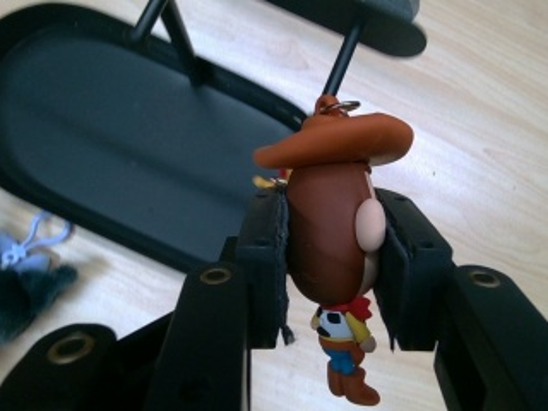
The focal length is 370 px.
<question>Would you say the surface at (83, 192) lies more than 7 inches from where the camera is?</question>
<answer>Yes</answer>
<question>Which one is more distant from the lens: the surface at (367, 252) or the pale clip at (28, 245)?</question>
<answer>The pale clip at (28, 245)</answer>
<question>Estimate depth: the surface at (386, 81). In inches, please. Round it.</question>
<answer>13 inches</answer>
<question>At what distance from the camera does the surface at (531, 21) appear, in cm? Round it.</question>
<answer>32 centimetres</answer>
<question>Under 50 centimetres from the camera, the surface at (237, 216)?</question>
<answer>Yes</answer>
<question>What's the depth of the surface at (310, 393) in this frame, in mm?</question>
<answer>305 millimetres</answer>
